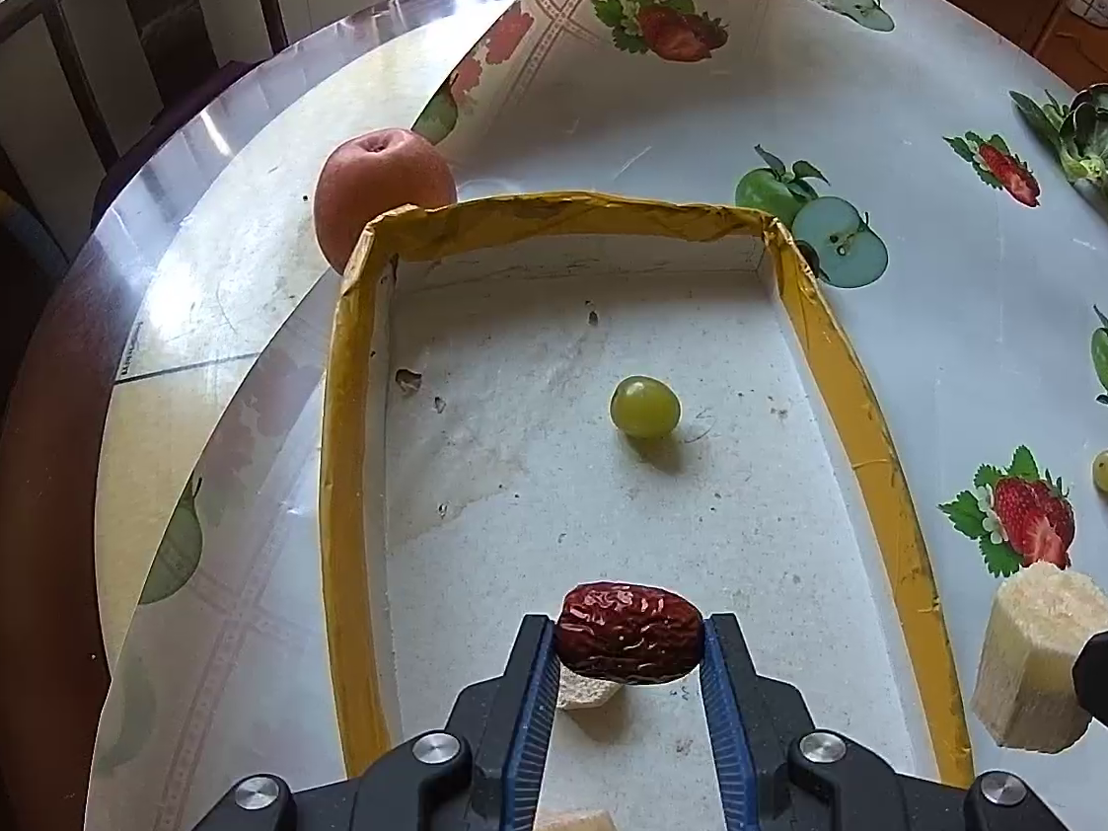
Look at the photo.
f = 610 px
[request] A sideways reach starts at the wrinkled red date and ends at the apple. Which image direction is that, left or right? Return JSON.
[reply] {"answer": "left"}
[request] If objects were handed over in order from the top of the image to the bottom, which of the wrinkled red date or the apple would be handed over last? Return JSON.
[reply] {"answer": "the wrinkled red date"}
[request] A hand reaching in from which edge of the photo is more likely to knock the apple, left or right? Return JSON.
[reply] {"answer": "left"}
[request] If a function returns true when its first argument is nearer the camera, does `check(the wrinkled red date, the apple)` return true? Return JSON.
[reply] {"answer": "yes"}
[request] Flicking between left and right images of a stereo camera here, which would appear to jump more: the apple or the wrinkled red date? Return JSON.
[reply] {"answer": "the wrinkled red date"}
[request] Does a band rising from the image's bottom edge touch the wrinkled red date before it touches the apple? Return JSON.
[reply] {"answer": "yes"}
